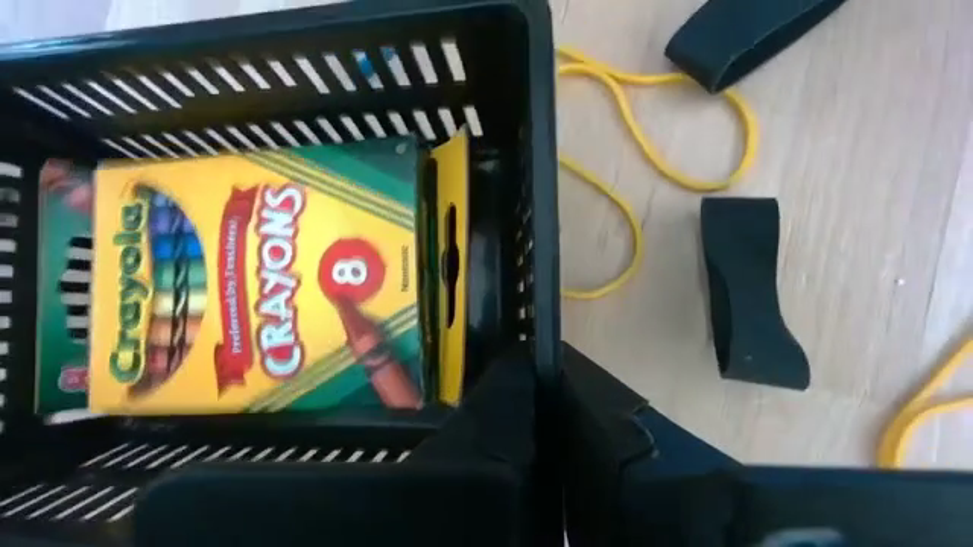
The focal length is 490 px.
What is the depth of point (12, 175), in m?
0.138
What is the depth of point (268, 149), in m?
0.132
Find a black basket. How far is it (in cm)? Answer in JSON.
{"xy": [198, 88], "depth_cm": 12.0}
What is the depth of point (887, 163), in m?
0.144
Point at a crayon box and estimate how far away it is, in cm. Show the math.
Position in the image: (254, 278)
Edge pixels: (251, 154), (258, 411)
Span in the image = √((258 - 251)² + (411 - 154)²) = 257 px
Actual span ≈ 6.9 cm
Distance from the camera = focal length · actual span / span in the image = 490 · 6.9 / 257 = 13.2 cm
